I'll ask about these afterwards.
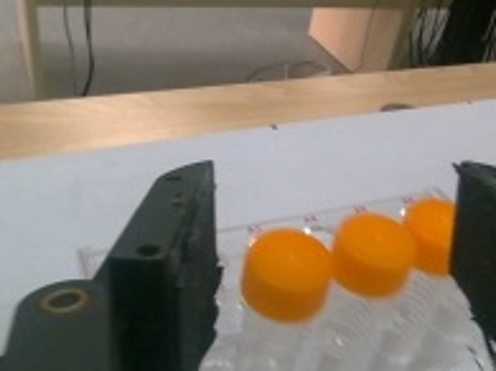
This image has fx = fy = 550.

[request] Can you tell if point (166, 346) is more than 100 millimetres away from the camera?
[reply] No.
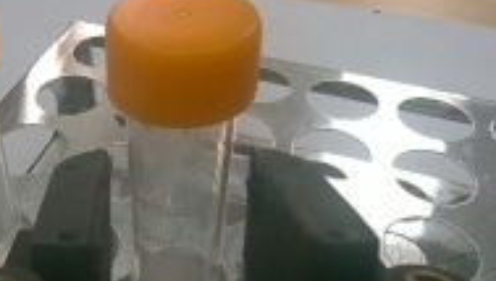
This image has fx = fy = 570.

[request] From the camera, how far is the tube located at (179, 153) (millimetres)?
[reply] 81
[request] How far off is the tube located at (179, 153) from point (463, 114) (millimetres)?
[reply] 104
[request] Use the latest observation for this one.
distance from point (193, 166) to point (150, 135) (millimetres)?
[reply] 8
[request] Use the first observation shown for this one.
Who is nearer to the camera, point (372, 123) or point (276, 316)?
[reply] point (276, 316)
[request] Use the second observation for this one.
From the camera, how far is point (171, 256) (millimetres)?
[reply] 95
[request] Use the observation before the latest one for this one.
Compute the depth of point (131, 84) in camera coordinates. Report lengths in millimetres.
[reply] 1823
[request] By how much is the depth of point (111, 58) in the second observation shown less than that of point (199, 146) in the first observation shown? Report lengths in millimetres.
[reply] 298
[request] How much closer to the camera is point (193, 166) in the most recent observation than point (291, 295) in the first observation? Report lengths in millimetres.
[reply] 38
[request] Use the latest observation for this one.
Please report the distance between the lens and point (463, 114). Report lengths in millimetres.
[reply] 162
